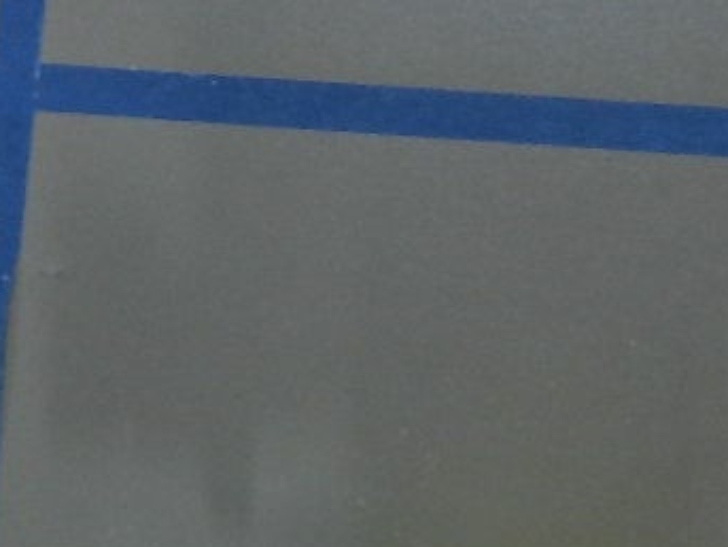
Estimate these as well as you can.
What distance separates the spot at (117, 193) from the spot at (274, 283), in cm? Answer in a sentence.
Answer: That's roughly 3.8 cm.
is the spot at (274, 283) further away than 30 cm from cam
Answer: No.
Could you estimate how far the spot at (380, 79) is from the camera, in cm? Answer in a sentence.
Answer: Its depth is about 20.1 cm.
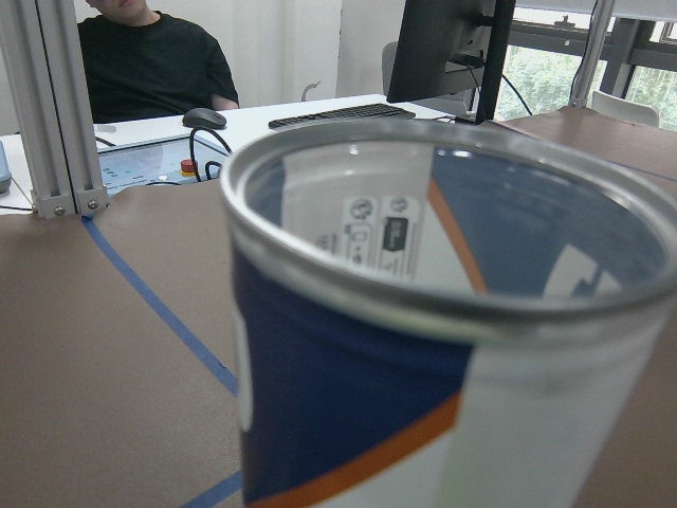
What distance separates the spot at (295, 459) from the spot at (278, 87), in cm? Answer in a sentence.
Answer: That's roughly 261.5 cm.
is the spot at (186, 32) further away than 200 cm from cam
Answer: No.
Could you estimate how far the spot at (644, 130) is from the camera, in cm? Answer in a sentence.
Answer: Its depth is about 108.0 cm.
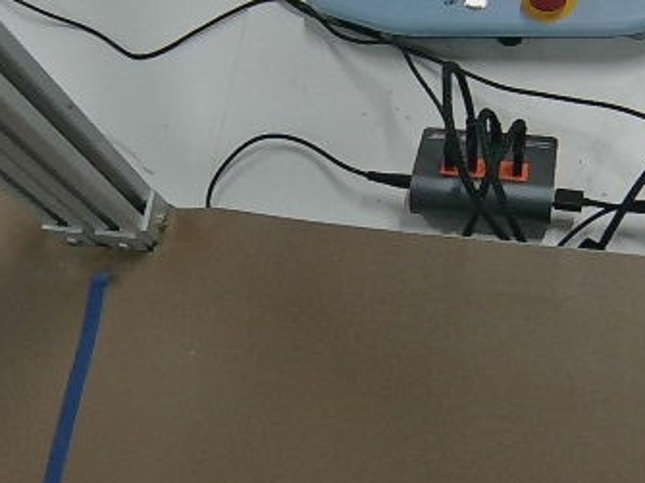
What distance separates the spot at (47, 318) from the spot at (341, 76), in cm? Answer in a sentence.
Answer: That's roughly 28.3 cm.
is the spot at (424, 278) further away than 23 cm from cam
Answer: Yes.
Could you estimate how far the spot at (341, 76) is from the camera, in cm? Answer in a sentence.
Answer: Its depth is about 66.9 cm.
